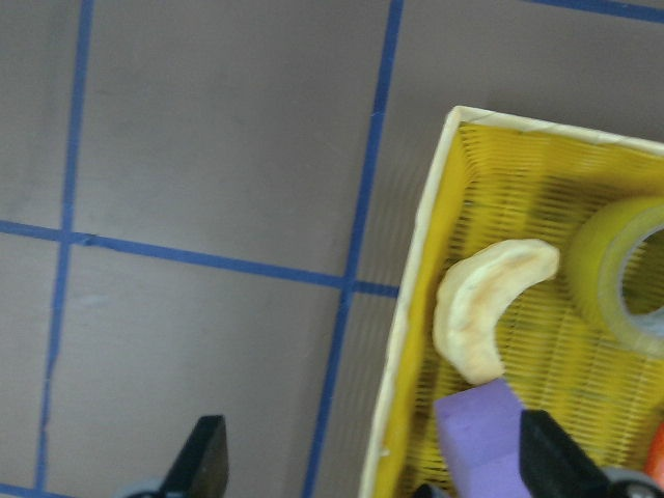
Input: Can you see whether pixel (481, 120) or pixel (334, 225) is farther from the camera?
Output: pixel (334, 225)
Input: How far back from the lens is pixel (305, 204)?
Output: 39.2 centimeters
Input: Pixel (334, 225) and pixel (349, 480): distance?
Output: 22.6 centimeters
